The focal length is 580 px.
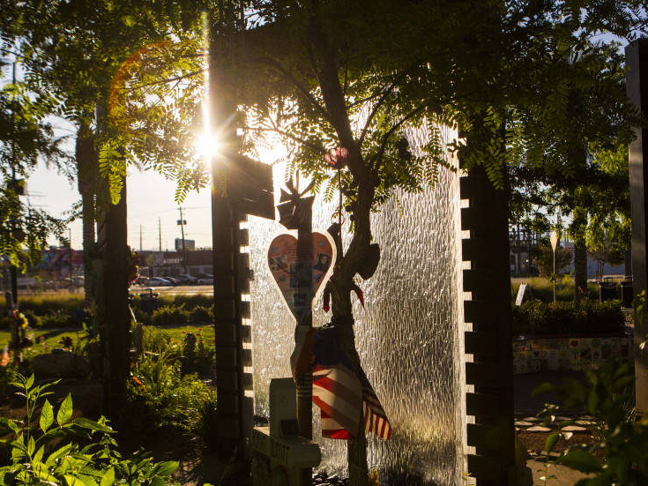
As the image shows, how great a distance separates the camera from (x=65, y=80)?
378 cm

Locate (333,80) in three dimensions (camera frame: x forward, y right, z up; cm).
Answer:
(330, 6, 91)

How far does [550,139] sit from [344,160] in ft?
3.79

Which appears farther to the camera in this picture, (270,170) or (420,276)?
(420,276)

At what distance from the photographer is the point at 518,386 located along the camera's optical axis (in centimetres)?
1055

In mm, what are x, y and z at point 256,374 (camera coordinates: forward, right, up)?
(7402, -861, -1672)

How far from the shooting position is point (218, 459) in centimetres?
657

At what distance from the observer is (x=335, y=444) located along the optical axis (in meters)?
6.34

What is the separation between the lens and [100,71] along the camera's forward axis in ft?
12.0

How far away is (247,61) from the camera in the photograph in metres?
3.23

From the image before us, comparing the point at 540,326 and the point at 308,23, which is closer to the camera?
the point at 308,23

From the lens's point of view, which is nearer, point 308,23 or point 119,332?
point 308,23

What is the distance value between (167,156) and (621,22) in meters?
2.67

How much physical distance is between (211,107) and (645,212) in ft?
12.8

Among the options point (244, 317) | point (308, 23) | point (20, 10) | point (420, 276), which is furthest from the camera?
point (244, 317)

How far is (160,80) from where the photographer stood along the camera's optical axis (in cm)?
363

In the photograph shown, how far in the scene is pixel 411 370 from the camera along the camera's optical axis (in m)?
5.52

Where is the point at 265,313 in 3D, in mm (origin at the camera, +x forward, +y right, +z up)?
(7231, -719, -876)

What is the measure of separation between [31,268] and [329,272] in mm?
4630

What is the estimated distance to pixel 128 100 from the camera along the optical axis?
3794mm

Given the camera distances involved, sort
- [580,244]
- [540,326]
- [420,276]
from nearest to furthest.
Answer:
[420,276]
[540,326]
[580,244]

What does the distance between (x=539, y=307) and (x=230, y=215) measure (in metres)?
9.18

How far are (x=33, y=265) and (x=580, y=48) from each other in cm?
603
